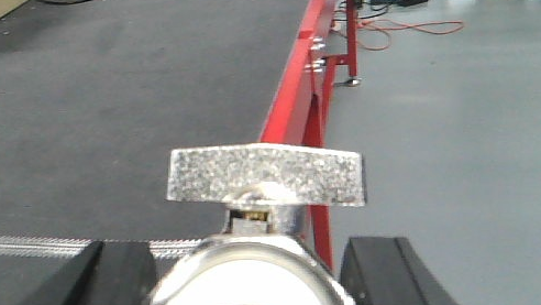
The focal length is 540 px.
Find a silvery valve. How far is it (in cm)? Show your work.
Position in the image: (265, 183)
Opposite edges: (167, 188), (364, 188)
Size in the image = 364 - 167 = 197 px
Actual size ~ 7.1 cm
Distance = focal length * actual size / size in the image = 540 * 7.1 / 197 = 19.5 cm
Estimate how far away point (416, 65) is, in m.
2.645
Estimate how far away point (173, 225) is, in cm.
62.1
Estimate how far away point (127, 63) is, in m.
1.133
